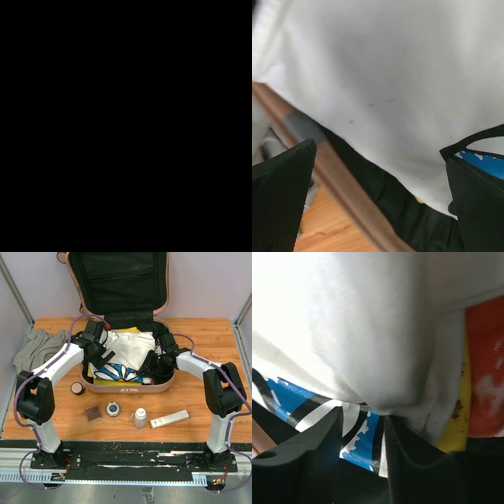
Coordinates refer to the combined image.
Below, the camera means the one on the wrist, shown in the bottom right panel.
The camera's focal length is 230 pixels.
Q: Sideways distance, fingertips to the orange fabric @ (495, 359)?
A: right 5.9 centimeters
